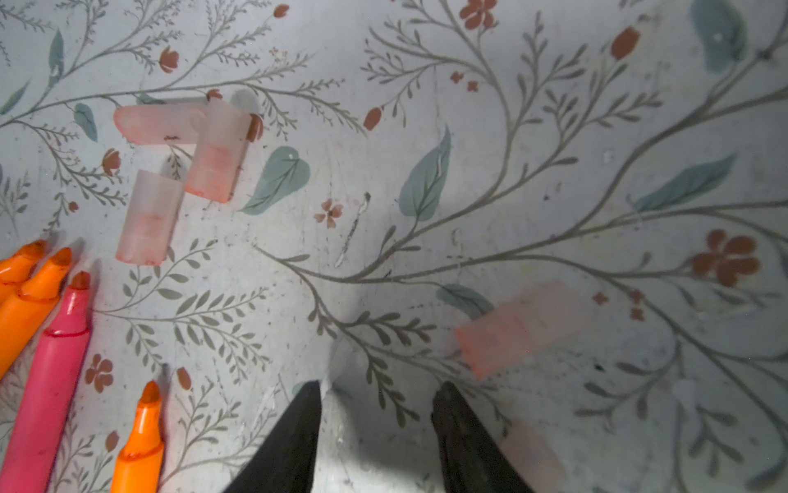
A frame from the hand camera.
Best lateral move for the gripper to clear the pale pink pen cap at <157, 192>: right.
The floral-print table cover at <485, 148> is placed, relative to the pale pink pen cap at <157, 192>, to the right in this shot.
